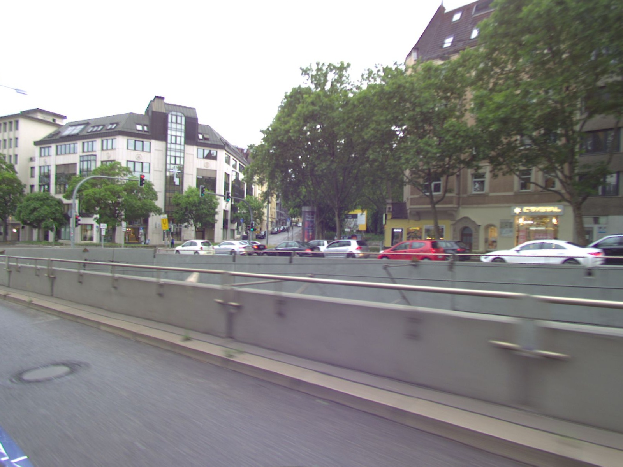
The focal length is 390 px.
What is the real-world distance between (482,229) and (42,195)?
78356 millimetres

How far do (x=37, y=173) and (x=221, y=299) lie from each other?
73166mm

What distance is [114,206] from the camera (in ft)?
178

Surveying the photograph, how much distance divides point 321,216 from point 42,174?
55995mm

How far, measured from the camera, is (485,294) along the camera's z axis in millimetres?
11759

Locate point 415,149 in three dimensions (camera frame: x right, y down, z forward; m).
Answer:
(6.60, -5.18, 25.00)

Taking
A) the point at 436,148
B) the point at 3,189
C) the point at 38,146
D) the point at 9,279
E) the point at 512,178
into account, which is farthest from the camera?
the point at 38,146

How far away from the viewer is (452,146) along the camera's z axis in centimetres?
2387

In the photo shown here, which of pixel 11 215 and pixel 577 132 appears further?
pixel 11 215

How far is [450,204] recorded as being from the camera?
34.2 metres

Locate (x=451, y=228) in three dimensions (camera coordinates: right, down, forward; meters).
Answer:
(12.44, -0.45, 35.10)

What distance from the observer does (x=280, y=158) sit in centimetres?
3514

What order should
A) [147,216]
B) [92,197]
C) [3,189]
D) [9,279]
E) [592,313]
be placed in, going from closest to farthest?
[592,313], [9,279], [92,197], [147,216], [3,189]

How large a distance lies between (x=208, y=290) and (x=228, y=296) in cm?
151

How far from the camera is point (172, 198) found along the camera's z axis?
7343cm

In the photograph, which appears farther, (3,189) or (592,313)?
(3,189)

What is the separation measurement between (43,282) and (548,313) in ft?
43.0

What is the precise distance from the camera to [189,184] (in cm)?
6898

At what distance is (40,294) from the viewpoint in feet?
30.9

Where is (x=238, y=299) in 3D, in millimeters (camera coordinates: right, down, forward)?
(-3360, 2956, 17853)

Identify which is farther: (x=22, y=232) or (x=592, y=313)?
(x=22, y=232)

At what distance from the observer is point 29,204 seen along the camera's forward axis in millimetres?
62097

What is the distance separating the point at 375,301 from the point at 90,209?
5349 centimetres
